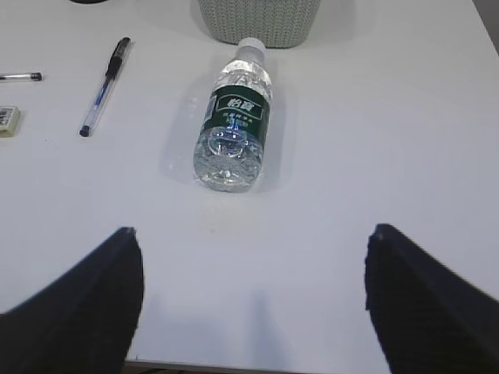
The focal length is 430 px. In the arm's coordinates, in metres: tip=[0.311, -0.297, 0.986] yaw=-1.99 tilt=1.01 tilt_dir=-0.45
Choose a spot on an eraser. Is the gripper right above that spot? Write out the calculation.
Eraser: at (3, 120)
Spot straight below the gripper: (235, 354)
Offset right in the image: about -0.225 m
Offset up in the image: about 0.212 m
Image right, in the arm's axes = (cos(yaw), sin(yaw)) = (cos(-1.99), sin(-1.99)) = (-0.407, -0.913)
Image up, in the arm's axes = (-sin(yaw), cos(yaw)) = (0.913, -0.407)
Move = offset right * image right + offset up * image up = -0.225 * (-0.407, -0.913) + 0.212 * (0.913, -0.407) = (0.285, 0.119) m
Target = tip + move = (0.311, -0.297) + (0.285, 0.119) = (0.596, -0.178) m
Length of the move = sqrt(0.285^2 + 0.119^2) = 0.309 m
Lined up (within 0.02 m)? 0.309 >= 0.02, so no
